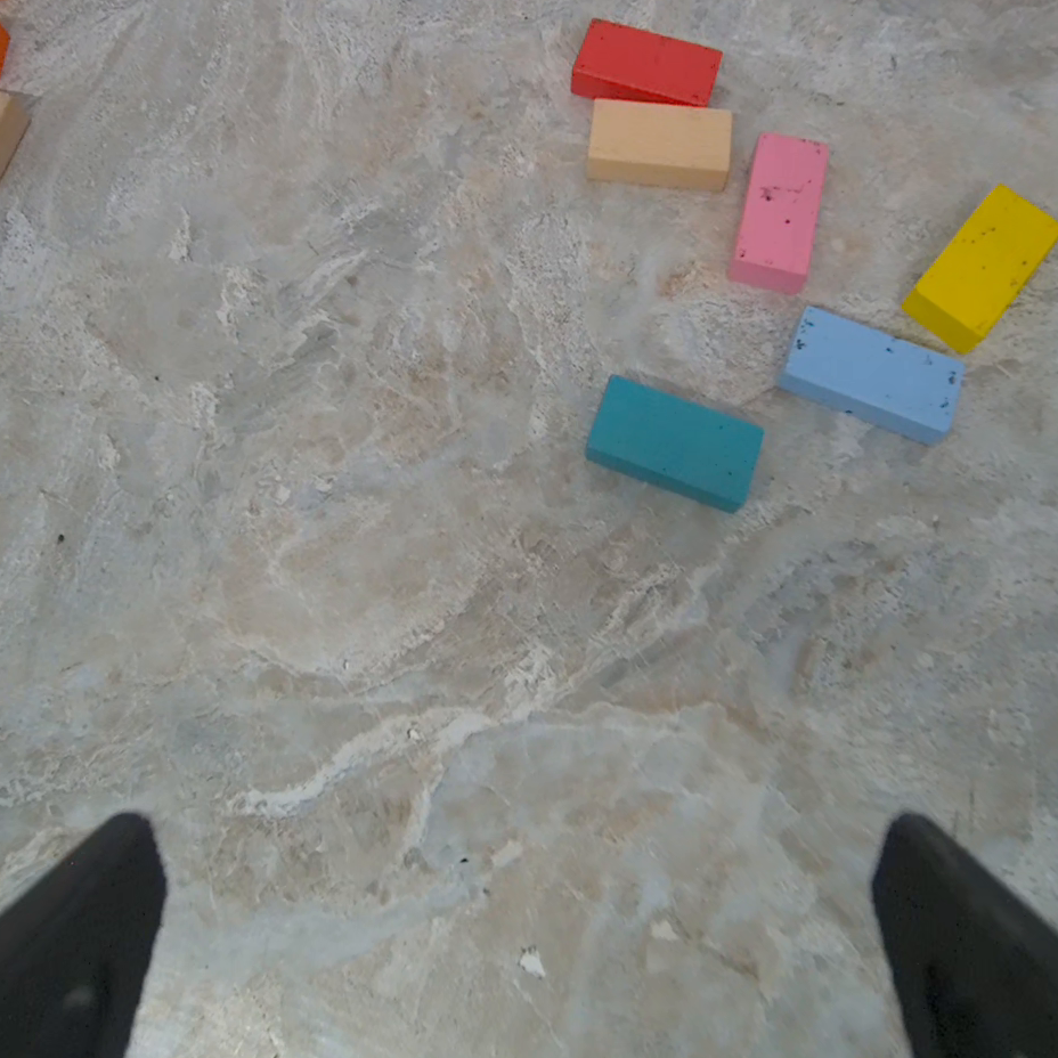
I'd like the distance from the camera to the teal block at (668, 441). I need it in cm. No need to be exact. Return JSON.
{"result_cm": 28}
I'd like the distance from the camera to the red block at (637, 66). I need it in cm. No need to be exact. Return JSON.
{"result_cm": 34}
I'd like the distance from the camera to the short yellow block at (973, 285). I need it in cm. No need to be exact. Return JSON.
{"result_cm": 30}
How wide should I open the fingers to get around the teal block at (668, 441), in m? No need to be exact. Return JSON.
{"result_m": 0.03}
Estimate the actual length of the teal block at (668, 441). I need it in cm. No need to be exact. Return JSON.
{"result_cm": 6}
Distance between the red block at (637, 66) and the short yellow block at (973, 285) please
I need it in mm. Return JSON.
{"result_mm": 164}
